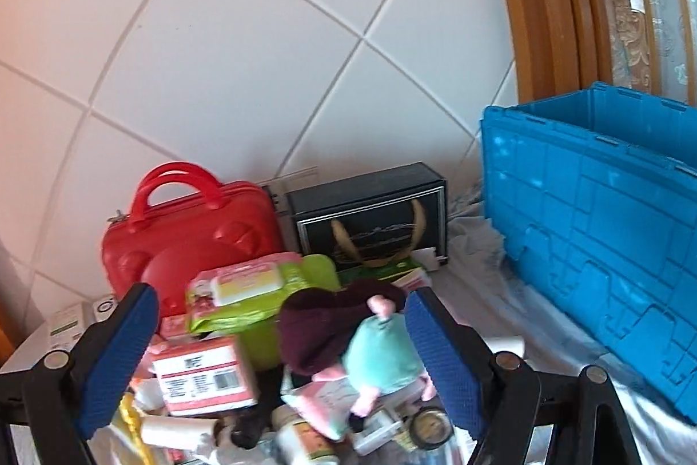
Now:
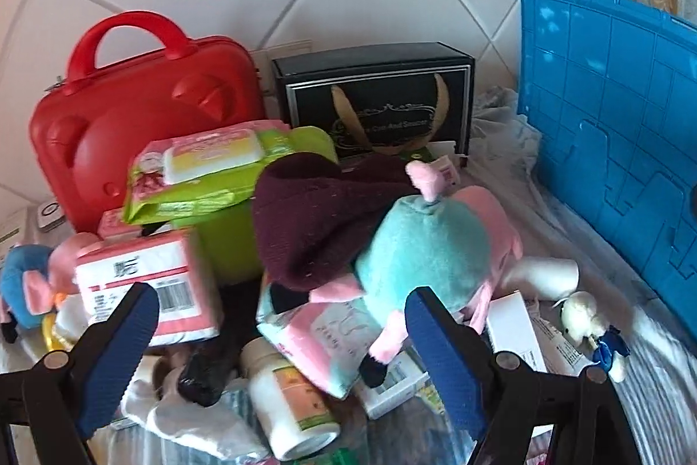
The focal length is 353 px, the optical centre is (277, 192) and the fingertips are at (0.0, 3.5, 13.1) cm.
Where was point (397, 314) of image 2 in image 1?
[367, 386]
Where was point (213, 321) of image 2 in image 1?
[253, 395]
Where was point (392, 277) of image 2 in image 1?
[362, 365]
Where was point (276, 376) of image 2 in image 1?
[294, 428]
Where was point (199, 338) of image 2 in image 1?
[243, 406]
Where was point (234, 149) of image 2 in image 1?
[262, 280]
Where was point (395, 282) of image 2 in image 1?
[364, 368]
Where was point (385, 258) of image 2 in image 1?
[357, 354]
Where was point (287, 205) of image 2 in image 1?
[297, 325]
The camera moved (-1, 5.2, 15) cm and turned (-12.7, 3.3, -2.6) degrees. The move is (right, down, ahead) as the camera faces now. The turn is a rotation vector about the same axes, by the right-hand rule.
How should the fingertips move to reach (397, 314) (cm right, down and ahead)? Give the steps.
Match in image 1: (367, 386)
Lens distortion: too large to triangulate
Depth: about 20.0 cm
Right of the camera: about 7.4 cm
Down from the camera: about 7.6 cm
From the fingertips = (right, down, depth) - fingertips = (7.4, 7.6, 20.0) - (0.0, 3.5, 13.1) = (7.4, 4.1, 6.9) cm
Between the fingers? no
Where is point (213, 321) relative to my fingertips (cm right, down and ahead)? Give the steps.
Match in image 1: (253, 395)
Lens distortion: too large to triangulate
Depth: about 25.8 cm
Right of the camera: about -5.0 cm
Down from the camera: about 10.0 cm
From the fingertips = (right, down, depth) - fingertips = (-5.0, 10.0, 25.8) - (0.0, 3.5, 13.1) = (-5.0, 6.5, 12.7) cm
Between the fingers? no
